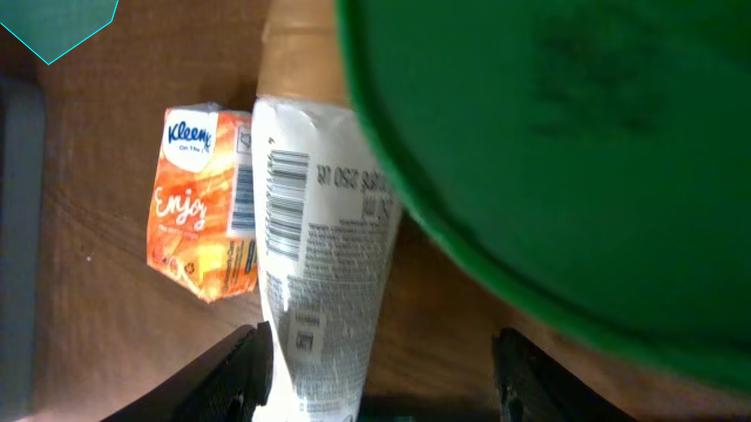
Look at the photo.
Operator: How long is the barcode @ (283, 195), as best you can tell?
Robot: ~2.5 cm
